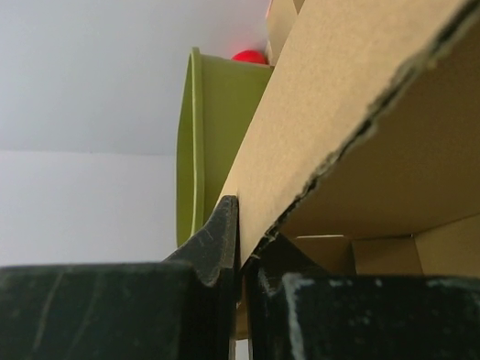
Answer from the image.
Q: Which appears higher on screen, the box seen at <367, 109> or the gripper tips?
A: the box seen at <367, 109>
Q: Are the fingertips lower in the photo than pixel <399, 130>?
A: yes
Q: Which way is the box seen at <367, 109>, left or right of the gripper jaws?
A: right
